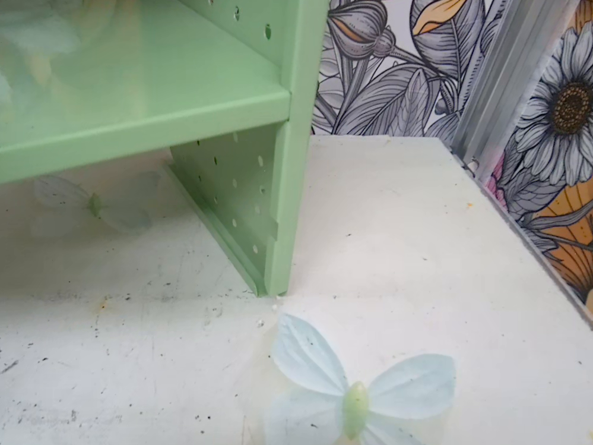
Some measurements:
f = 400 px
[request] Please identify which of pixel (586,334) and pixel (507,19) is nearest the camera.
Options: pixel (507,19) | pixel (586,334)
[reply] pixel (586,334)
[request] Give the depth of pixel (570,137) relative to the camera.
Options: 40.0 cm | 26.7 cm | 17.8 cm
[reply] 40.0 cm
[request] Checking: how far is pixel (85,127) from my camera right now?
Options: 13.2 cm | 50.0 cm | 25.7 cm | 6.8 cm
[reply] 13.2 cm
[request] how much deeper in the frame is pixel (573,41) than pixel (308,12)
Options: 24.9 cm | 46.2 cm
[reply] 24.9 cm
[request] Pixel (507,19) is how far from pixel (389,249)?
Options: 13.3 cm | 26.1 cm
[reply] 26.1 cm
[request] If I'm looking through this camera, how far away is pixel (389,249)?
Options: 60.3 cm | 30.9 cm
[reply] 30.9 cm
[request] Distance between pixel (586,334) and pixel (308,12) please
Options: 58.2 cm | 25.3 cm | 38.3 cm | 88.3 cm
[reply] 25.3 cm
